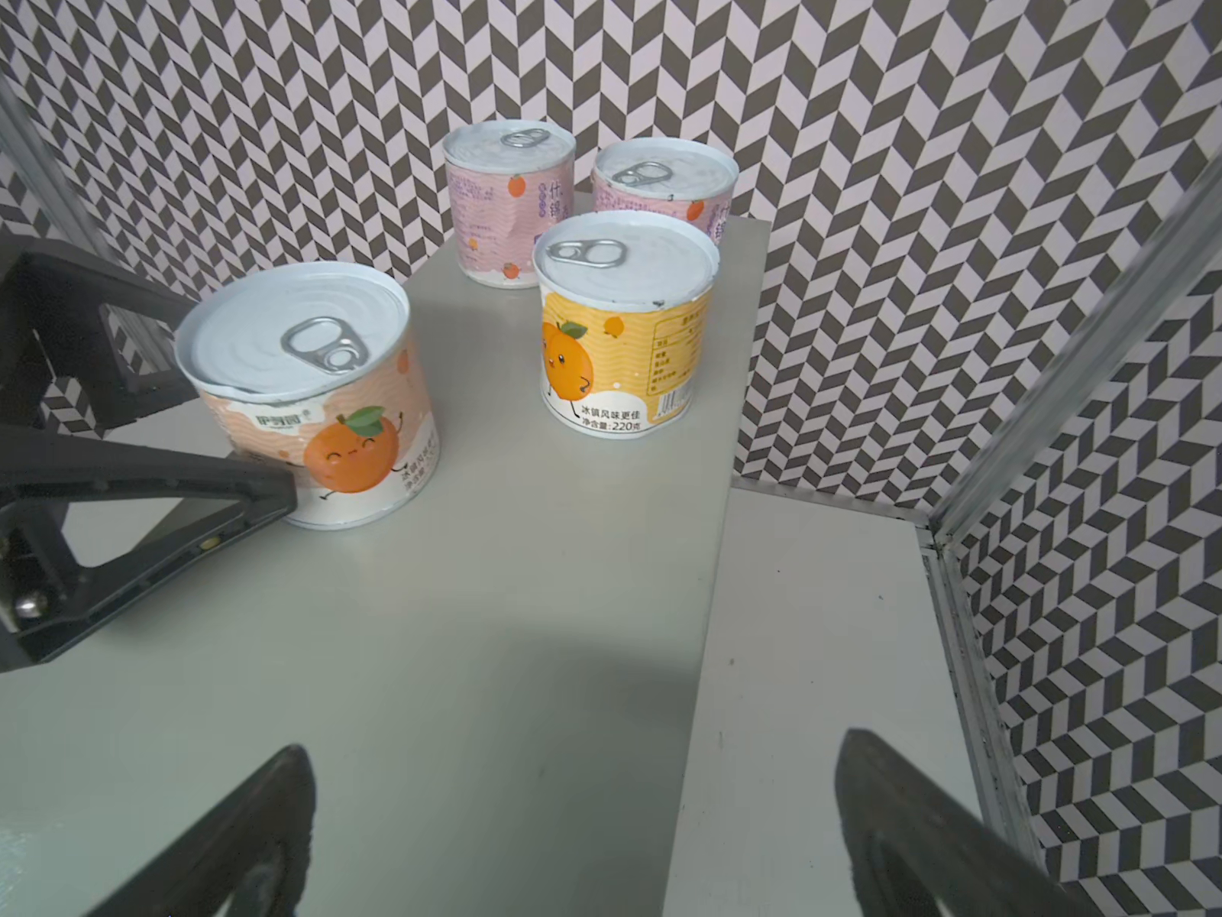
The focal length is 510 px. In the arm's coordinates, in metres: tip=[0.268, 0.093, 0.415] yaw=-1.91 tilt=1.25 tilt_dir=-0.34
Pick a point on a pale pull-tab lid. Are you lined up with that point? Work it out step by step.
Pale pull-tab lid: at (340, 354)
Where the gripper would land if it went straight down: (555, 851)
Offset right in the picture: about -0.068 m
Offset up in the picture: about 0.115 m
Picture right, in the arm's axes = (cos(yaw), sin(yaw)) = (cos(-1.91), sin(-1.91)) = (-0.333, -0.943)
Picture up, in the arm's axes = (-sin(yaw), cos(yaw)) = (0.943, -0.333)
Move = offset right * picture right + offset up * picture up = -0.068 * (-0.333, -0.943) + 0.115 * (0.943, -0.333) = (0.131, 0.026) m
Target = tip + move = (0.268, 0.093) + (0.131, 0.026) = (0.399, 0.119) m
Length of the move = sqrt(0.131^2 + 0.026^2) = 0.134 m
Lined up (within 0.02 m)? 0.134 >= 0.02, so no
